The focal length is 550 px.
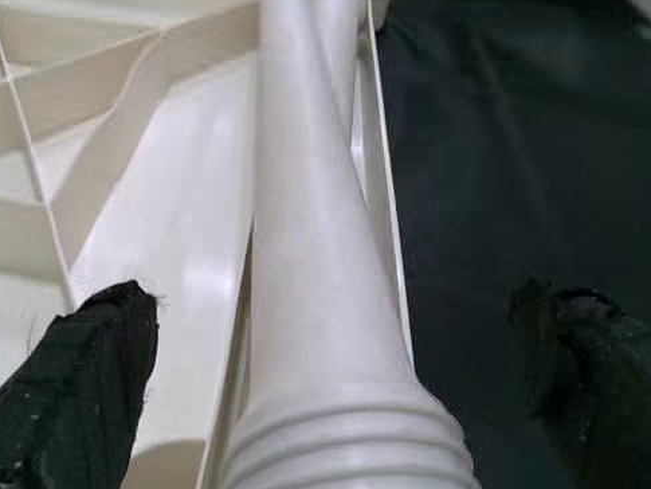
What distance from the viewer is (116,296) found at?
92 mm

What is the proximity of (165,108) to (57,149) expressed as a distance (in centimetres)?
6.6

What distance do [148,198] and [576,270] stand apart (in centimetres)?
19.9

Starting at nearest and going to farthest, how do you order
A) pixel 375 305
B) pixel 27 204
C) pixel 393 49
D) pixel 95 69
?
1. pixel 375 305
2. pixel 27 204
3. pixel 95 69
4. pixel 393 49

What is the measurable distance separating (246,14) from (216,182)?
0.584ft

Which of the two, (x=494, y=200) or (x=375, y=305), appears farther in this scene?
(x=494, y=200)

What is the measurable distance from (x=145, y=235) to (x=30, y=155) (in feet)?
0.241

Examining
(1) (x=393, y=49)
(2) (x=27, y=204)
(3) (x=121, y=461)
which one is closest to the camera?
(3) (x=121, y=461)

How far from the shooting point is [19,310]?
192 millimetres

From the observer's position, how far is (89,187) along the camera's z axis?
22.6 cm

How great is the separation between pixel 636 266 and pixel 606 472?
22.3cm

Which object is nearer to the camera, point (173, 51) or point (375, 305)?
point (375, 305)

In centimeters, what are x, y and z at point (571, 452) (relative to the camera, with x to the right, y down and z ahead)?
(3.7, 3.1, 8.5)

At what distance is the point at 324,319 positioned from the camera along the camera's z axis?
0.122m

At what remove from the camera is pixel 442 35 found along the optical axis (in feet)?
1.495

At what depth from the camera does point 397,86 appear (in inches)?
14.70

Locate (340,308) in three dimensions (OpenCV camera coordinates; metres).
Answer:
(0.003, 0.015, 0.126)

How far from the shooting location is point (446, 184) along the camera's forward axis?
11.57 inches

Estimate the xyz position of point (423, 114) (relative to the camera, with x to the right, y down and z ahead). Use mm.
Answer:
(61, -82, 349)

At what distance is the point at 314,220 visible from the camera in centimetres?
14.5

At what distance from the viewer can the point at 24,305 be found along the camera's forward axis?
7.63 inches

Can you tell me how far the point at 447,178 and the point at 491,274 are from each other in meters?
0.072

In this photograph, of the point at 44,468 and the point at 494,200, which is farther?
the point at 494,200
